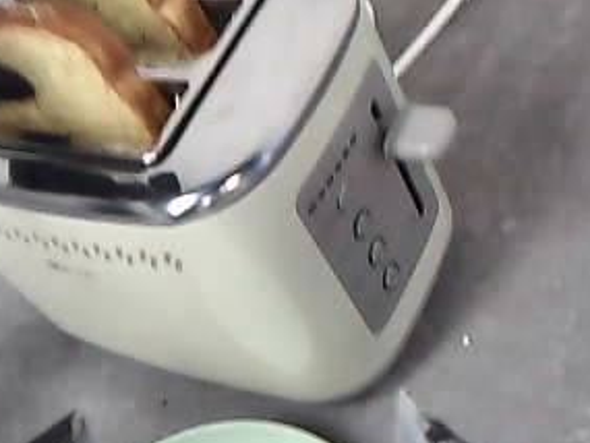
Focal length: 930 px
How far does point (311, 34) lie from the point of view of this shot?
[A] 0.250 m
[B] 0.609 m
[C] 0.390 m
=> C
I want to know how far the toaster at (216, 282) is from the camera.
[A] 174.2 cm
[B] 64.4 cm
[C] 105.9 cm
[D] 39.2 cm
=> D
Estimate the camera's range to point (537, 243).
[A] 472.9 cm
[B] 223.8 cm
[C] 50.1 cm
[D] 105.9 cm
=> C
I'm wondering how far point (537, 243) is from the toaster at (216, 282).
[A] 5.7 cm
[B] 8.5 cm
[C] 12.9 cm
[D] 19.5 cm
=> D
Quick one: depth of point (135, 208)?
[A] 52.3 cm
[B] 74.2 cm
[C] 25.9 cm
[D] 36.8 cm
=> D
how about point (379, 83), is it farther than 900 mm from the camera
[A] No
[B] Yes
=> A
